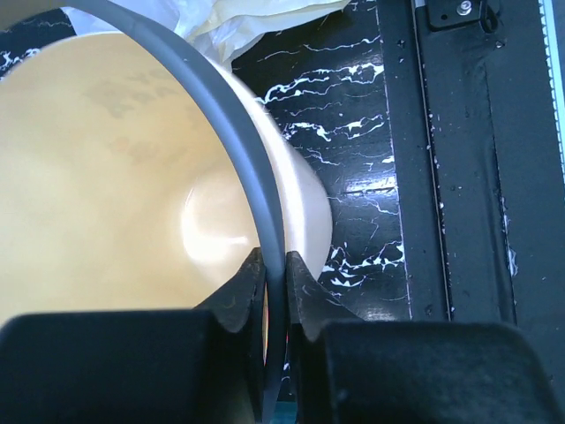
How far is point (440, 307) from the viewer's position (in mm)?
377

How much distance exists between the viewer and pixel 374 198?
15.54 inches

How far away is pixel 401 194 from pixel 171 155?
0.821 feet

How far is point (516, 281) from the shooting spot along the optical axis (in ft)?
1.163

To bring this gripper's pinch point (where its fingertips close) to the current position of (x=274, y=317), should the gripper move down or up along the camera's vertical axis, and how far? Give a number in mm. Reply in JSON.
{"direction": "down", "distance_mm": 19}

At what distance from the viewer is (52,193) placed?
26.9cm

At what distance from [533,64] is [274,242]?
38.6 centimetres

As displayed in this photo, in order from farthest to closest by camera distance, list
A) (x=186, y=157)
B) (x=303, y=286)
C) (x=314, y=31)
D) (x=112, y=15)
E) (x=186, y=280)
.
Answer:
(x=314, y=31) > (x=186, y=280) > (x=186, y=157) > (x=112, y=15) > (x=303, y=286)

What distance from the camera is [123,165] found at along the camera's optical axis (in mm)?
294

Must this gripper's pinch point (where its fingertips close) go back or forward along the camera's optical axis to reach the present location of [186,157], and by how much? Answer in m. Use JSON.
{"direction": "forward", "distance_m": 0.165}

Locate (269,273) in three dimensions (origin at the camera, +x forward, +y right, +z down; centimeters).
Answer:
(12.8, -0.5, 2.2)

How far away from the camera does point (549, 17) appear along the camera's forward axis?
0.353 m

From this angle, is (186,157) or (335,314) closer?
(335,314)

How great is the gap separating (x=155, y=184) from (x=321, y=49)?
25.5 cm

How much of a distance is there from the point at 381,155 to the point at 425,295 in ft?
0.538

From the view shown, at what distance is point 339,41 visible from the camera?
40.7 cm

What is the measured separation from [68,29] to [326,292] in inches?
23.55

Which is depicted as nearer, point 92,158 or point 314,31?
point 92,158

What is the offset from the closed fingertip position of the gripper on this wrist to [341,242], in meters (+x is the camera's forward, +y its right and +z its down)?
(0.253, 0.069, 0.013)

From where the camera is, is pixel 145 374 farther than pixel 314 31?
No

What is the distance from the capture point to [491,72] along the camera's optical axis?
364 millimetres

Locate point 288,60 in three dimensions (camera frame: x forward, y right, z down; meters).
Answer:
(0.421, 0.005, -0.190)

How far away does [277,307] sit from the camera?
129 mm

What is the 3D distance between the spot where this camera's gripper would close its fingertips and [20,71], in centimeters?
19.7

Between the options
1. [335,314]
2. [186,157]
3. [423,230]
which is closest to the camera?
[335,314]

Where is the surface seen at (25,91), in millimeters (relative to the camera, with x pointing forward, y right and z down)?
(216, -164, -79)

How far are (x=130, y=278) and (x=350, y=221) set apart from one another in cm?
24.0
